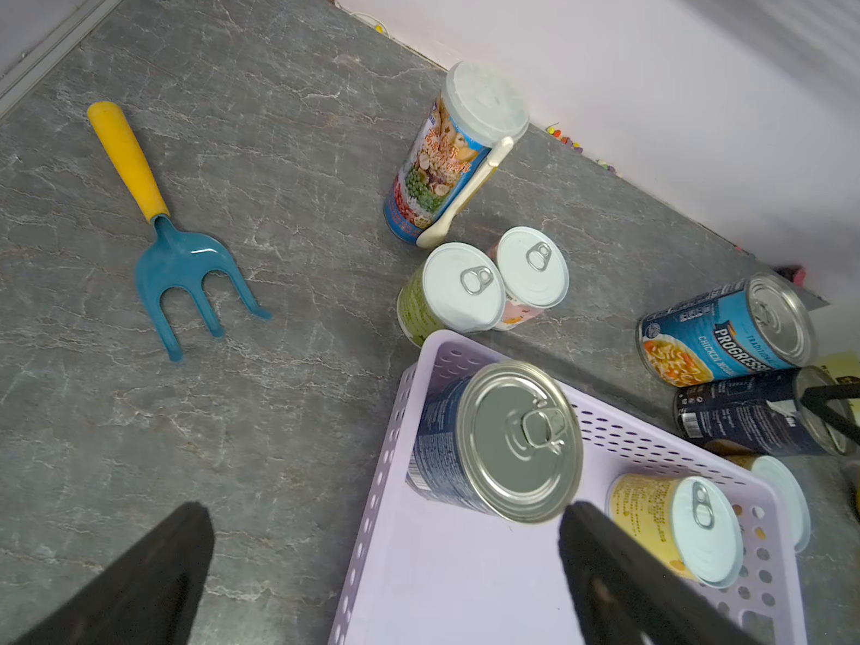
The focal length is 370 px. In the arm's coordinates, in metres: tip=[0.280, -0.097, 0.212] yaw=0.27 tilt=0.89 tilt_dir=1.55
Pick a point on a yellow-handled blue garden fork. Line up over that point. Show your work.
Yellow-handled blue garden fork: at (176, 262)
Where the gripper would land: (290, 484)
Error right in the image ≈ -0.101 m
Error up in the image ≈ 0.151 m
Image right, in the arm's axes = (cos(yaw), sin(yaw)) = (cos(0.27), sin(0.27)) = (0.964, 0.267)
Image up, in the arm's axes = (-sin(yaw), cos(yaw)) = (-0.267, 0.964)
Move = error right × image right + error up × image up = -0.101 × (0.964, 0.267) + 0.151 × (-0.267, 0.964) = (-0.138, 0.119) m
Target = tip + move = (0.280, -0.097) + (-0.138, 0.119) = (0.142, 0.022) m
Length of the move = √((-0.138)² + 0.119²) = 0.182 m
Lined up already (within 0.02 m)? 0.182 ≥ 0.02, so no
